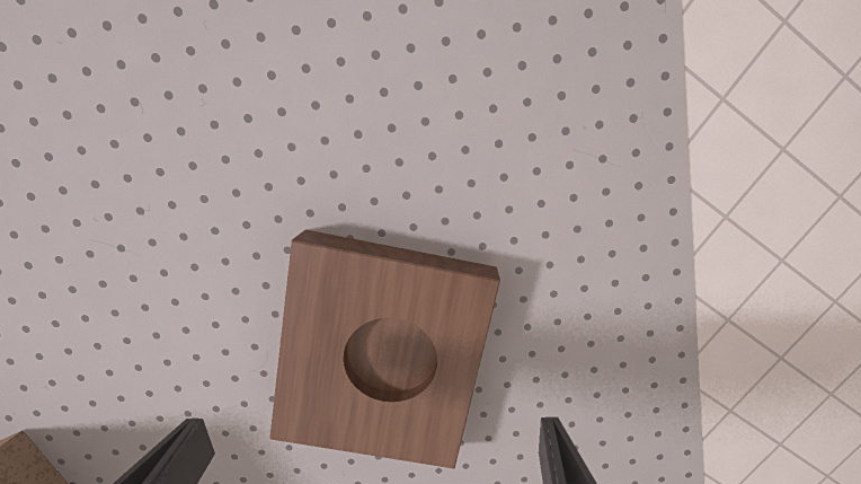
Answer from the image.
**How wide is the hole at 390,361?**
3.0 cm

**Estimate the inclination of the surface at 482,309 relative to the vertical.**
90 deg

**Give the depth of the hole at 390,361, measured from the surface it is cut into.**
0.6 cm

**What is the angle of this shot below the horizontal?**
75 deg

